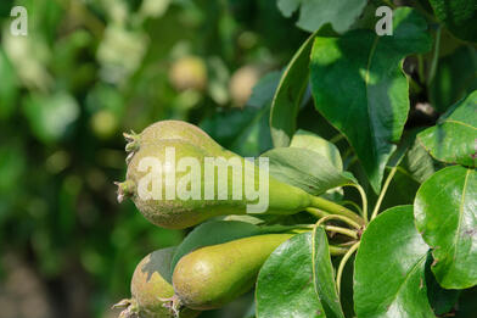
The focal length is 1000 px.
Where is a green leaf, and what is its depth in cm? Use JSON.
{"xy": [369, 85], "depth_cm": 33.0}
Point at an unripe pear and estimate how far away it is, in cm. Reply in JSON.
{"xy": [201, 199], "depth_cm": 29.5}
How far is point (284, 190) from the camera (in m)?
0.31
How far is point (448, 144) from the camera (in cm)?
31.1
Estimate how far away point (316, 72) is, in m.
0.33
